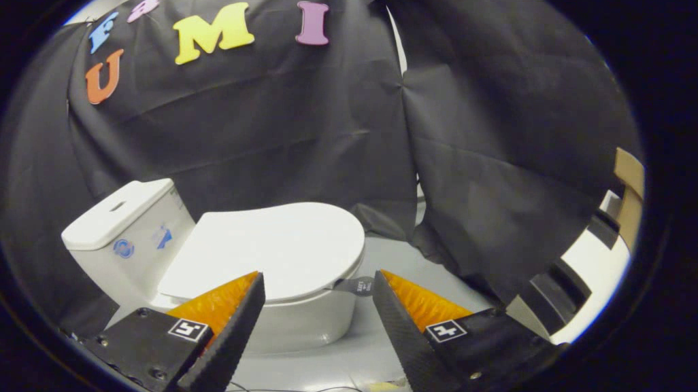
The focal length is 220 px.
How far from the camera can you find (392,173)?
1071 mm

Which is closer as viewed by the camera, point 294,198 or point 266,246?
point 266,246

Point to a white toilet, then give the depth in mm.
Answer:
(232, 272), 358 mm

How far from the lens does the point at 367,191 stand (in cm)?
117.3

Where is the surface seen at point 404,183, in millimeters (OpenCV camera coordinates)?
(275, -67, 1060)

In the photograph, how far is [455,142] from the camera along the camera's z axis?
0.704 meters

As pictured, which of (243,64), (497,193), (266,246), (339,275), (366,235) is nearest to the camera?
(339,275)

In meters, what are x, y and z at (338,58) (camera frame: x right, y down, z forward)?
(-0.027, -0.763, 0.866)

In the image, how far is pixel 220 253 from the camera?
418 mm

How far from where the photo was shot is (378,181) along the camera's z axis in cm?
112.3

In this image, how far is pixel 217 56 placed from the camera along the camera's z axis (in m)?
0.663

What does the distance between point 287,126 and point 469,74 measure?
84.4cm

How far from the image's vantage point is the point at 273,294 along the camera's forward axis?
1.032 feet

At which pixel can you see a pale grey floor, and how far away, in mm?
[424, 263], 897 mm

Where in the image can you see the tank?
(125, 236)

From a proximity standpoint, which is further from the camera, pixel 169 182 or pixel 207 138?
pixel 207 138

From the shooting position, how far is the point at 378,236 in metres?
1.130

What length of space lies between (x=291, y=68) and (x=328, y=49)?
0.724 ft

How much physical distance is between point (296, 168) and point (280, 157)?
4.33 inches

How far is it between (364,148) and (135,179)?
1.327 metres
